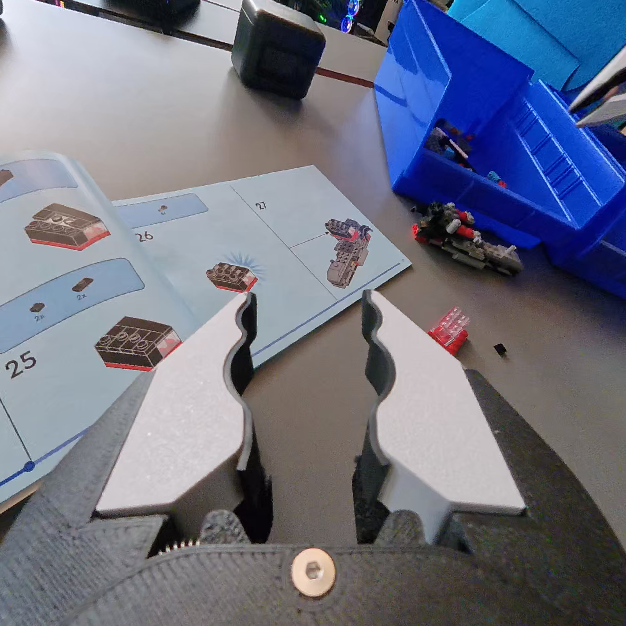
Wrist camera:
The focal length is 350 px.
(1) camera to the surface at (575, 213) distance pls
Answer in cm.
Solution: About 38.0 centimeters.
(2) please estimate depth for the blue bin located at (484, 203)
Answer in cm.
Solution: Looks like 35.0 centimeters.
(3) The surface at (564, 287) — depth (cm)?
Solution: Roughly 40.7 centimeters from the viewpoint.
